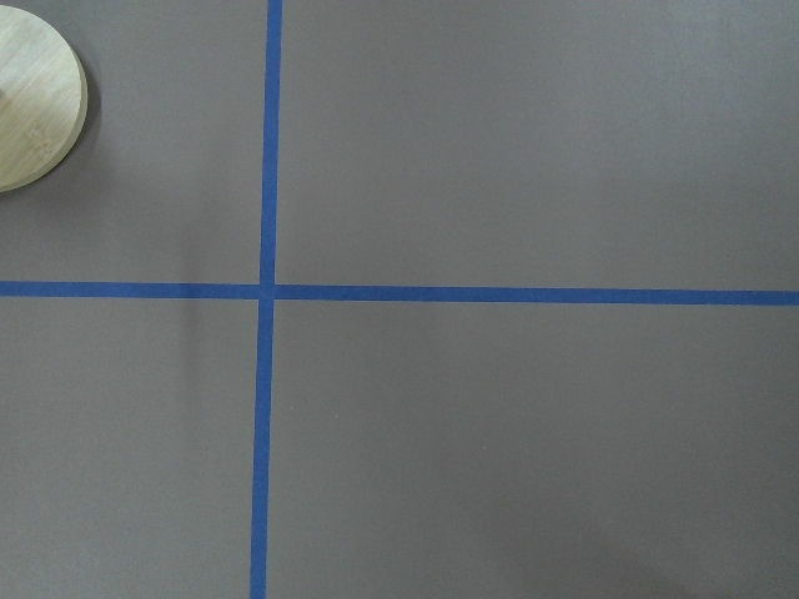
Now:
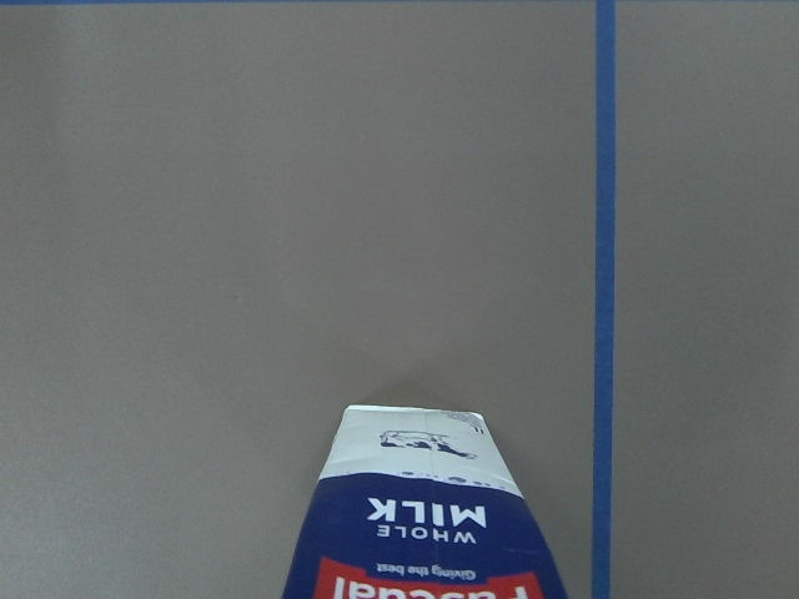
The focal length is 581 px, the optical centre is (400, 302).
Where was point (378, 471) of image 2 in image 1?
out of view
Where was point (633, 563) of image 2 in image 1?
out of view
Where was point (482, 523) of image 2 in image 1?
out of view
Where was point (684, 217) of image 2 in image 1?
out of view
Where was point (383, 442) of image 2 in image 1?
out of view
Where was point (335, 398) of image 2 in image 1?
out of view
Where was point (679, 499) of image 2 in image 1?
out of view
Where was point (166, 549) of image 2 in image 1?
out of view
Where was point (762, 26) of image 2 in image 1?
out of view
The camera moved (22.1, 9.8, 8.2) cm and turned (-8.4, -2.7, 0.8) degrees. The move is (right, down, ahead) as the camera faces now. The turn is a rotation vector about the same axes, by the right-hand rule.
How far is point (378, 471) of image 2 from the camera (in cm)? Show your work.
Match in image 1: out of view, so can't triangulate
Depth by eye ≈ 20.8 cm
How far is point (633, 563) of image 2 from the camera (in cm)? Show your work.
Match in image 1: out of view, so can't triangulate
Depth by eye ≈ 31.8 cm
